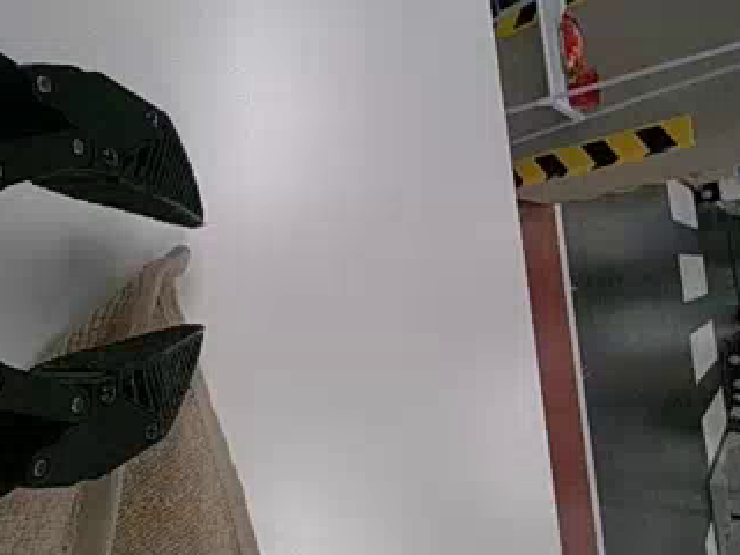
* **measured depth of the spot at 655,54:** 1.72 m
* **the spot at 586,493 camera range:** 2.73 m
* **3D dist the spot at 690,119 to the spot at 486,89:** 1.56 m
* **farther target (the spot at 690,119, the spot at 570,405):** the spot at 570,405
